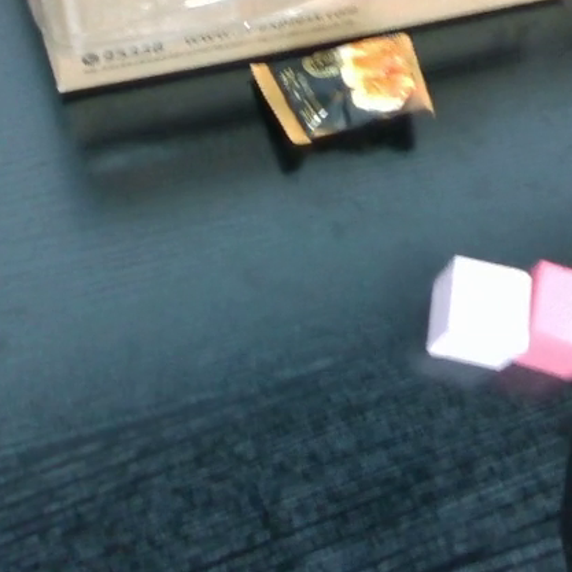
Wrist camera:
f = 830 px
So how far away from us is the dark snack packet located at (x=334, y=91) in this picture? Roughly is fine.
about 43 cm

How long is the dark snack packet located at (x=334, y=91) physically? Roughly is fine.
about 8 cm

